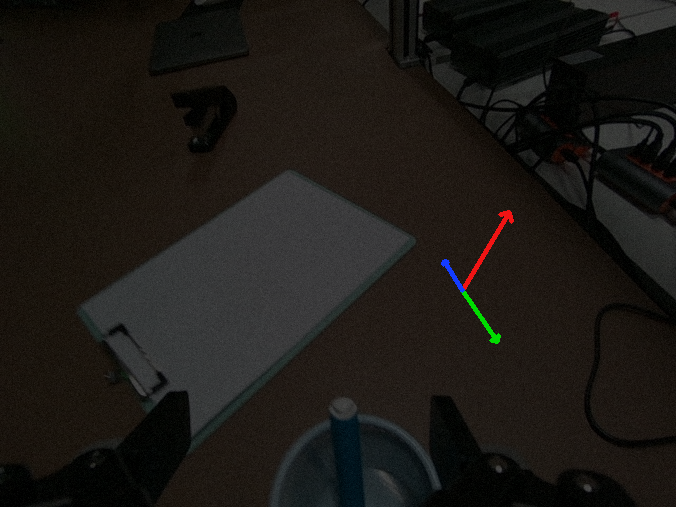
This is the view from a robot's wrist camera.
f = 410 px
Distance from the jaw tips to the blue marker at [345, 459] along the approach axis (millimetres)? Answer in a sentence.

Only counting the approach direction, the blue marker at [345, 459] is forward of the fingertip plane by 52 mm.

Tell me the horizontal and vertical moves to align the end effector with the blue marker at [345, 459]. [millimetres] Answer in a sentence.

Along its own axes, the gripper should go toward the blue marker at [345, 459] by 14 mm to the right and 58 mm down.

